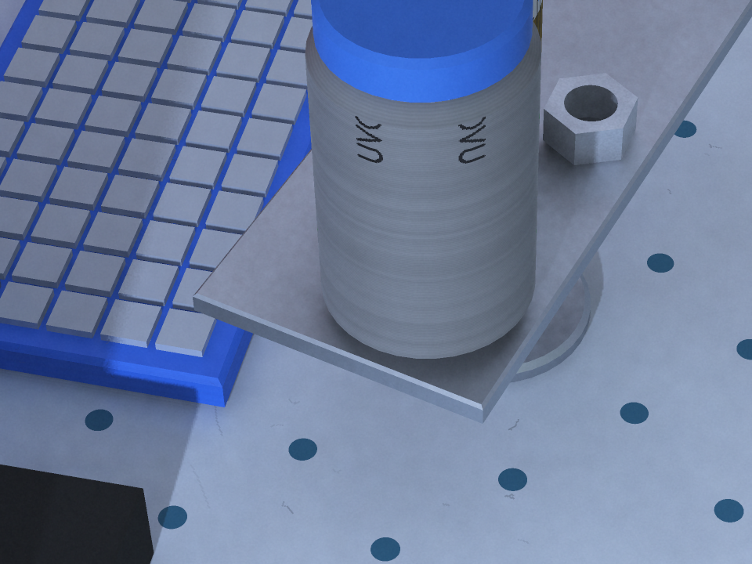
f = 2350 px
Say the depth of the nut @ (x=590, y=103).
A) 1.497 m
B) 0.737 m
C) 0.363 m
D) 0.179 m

B

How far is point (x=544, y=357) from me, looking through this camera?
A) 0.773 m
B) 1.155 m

A

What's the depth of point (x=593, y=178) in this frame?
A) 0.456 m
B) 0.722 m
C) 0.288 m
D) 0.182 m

B

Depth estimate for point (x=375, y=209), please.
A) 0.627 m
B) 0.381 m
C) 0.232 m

A

